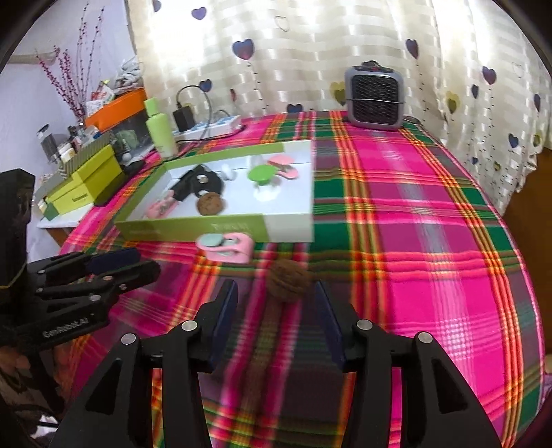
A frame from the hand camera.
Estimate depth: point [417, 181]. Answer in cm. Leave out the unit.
22.2

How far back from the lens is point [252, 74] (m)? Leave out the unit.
0.465

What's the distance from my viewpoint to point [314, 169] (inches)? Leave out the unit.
10.7

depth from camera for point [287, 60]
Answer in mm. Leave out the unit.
423

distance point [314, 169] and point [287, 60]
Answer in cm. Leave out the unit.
39.6

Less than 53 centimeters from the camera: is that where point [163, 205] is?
Yes

